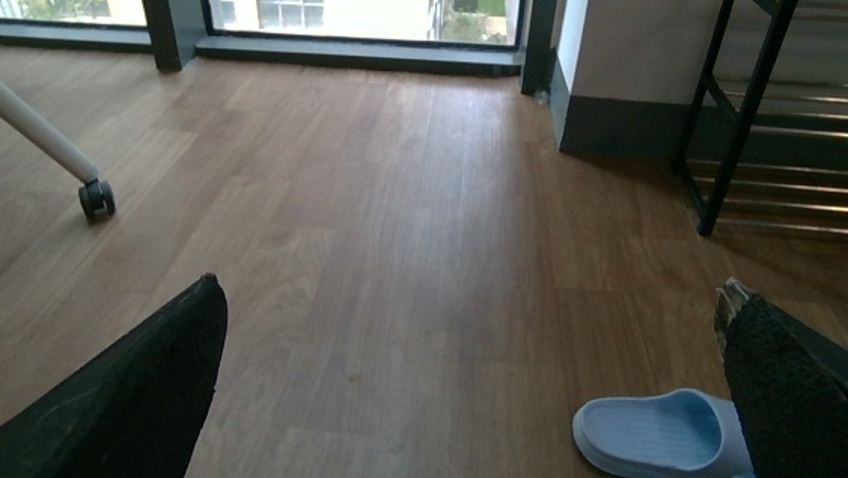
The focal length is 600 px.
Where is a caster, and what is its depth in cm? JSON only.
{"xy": [98, 202], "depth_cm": 90.8}
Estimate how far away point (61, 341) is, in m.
0.708
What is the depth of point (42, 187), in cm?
98.0
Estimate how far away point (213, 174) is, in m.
1.023
